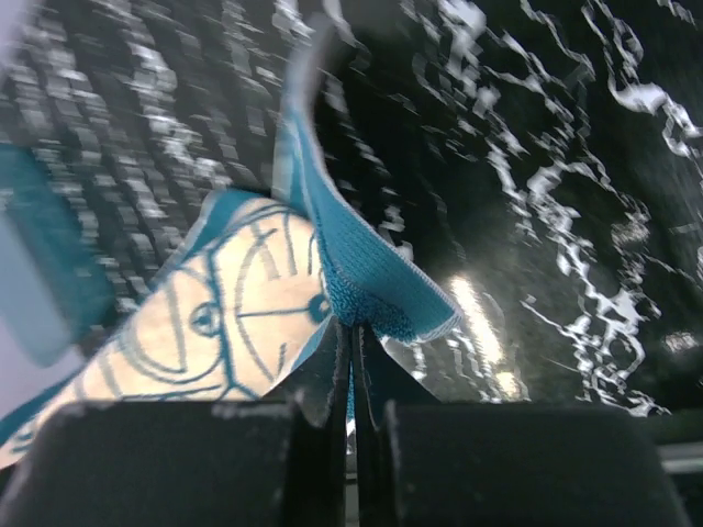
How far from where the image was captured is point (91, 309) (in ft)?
2.305

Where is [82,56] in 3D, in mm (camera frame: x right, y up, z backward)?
(-351, 272, -547)

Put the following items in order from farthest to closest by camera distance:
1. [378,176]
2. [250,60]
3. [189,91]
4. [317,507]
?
[189,91]
[250,60]
[378,176]
[317,507]

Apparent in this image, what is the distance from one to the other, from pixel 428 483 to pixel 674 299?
36.1 cm

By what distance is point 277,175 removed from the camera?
0.450m

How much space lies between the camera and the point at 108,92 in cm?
54.3

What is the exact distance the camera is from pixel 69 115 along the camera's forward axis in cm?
59.6

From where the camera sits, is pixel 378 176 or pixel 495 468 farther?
pixel 378 176

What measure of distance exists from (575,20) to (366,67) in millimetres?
162

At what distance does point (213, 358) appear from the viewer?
1.506 feet

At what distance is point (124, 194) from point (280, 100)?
0.303 meters

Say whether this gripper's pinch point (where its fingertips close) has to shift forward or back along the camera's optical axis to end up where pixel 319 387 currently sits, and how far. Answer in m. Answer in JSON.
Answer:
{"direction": "back", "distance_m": 0.064}

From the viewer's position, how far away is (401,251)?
407 millimetres

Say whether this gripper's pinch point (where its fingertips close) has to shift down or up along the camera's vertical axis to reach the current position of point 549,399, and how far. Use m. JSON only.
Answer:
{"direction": "down", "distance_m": 0.097}

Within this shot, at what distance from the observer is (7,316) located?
2.514 feet

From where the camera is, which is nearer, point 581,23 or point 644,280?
point 581,23

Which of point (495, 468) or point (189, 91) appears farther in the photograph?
point (189, 91)

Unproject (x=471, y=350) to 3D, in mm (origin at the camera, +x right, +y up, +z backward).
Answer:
(109, -77, -403)

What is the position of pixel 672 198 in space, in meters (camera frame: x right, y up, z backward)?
(0.218, 0.048, -0.293)

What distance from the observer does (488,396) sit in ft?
1.344

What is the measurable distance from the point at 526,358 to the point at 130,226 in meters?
0.538

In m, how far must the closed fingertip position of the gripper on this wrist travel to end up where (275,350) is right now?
0.320

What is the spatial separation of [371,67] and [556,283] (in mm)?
239

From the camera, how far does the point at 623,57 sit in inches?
11.15

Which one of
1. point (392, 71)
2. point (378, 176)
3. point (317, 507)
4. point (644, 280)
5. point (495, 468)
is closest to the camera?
point (495, 468)

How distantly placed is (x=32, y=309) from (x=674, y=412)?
97.3 cm

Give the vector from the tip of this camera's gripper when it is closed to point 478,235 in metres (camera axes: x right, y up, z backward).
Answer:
(0.106, 0.047, -0.218)
